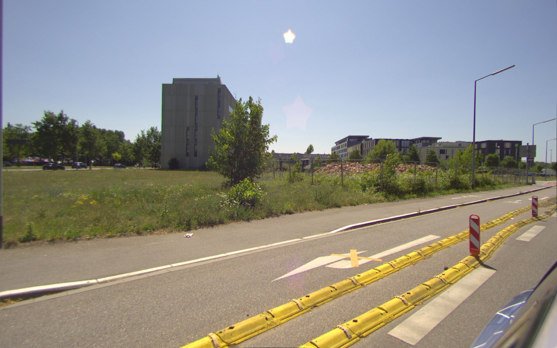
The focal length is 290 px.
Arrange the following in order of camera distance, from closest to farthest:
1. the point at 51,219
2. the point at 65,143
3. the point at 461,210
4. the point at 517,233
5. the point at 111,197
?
the point at 51,219, the point at 517,233, the point at 111,197, the point at 461,210, the point at 65,143

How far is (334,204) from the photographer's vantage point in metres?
11.0

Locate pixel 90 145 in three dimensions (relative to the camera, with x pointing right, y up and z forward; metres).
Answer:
(-38.41, 5.15, 60.14)

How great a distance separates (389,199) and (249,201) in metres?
7.65

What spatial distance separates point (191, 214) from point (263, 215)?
204cm

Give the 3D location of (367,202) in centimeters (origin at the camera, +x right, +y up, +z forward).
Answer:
(400, -132, 1234)

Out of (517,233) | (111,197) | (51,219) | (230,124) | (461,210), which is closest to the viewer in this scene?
(51,219)

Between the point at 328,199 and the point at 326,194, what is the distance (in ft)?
0.84

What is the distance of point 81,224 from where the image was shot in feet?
21.3

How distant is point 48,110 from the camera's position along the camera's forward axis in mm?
52066

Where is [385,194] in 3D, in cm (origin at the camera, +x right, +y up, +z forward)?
(522, -107, 1361)

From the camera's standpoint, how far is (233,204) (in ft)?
27.6

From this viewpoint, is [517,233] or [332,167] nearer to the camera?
[517,233]

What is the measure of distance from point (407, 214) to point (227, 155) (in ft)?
31.7

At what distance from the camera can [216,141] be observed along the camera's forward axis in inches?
666

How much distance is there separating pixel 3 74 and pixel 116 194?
622 centimetres

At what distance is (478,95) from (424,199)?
1315cm

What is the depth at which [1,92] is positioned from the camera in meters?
4.77

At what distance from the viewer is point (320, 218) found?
8578 millimetres

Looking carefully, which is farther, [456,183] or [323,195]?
[456,183]

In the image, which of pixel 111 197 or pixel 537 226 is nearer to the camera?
pixel 537 226

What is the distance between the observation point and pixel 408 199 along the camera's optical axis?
14212mm

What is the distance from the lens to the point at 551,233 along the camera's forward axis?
23.7ft
